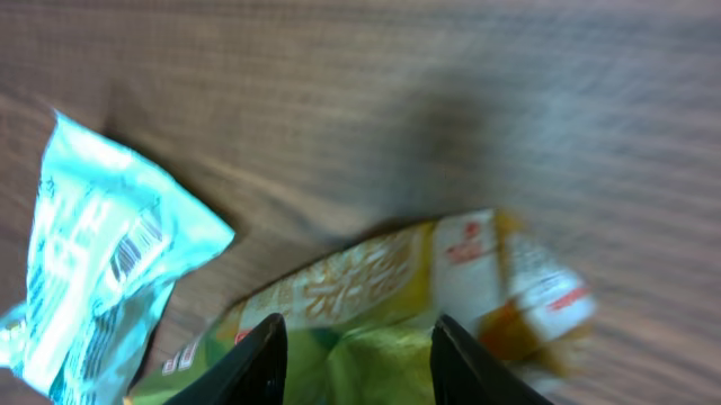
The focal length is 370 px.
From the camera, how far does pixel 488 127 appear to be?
126 millimetres

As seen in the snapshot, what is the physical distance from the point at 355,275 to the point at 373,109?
0.06 m

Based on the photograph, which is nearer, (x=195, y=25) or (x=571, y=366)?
(x=571, y=366)

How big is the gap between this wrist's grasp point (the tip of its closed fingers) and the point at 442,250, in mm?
50

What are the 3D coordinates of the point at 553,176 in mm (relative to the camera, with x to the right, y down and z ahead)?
(66, -8, 122)

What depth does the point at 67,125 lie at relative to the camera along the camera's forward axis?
14.5 cm

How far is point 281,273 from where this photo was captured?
0.15 metres

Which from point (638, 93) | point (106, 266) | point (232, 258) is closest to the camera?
point (638, 93)

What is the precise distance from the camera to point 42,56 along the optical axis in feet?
0.57

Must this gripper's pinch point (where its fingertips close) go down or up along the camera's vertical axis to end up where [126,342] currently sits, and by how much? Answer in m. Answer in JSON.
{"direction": "down", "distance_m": 0.028}

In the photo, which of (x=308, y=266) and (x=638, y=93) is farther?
(x=308, y=266)

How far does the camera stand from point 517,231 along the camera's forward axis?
0.13 m

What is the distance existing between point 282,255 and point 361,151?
0.180 feet

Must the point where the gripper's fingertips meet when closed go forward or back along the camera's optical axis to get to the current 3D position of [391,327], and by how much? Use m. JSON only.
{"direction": "forward", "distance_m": 0.034}

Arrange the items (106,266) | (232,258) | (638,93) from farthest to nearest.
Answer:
(232,258), (106,266), (638,93)

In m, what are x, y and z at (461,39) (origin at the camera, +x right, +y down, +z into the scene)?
(0.036, -0.055, 0.124)

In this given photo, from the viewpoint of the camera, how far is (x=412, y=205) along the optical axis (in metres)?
0.14

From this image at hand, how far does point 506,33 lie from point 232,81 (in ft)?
0.34

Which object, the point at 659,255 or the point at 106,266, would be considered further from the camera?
the point at 106,266

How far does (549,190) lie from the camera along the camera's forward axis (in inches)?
4.84

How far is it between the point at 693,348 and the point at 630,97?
0.274ft

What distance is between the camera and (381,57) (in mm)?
132

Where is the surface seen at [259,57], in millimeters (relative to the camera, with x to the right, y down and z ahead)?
(-39, -57, 144)

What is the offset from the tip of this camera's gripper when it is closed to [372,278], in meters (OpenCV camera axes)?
(0.006, -0.006, 0.040)

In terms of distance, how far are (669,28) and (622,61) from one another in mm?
14

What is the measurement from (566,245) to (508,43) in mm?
71

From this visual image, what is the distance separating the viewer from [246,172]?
0.498 feet
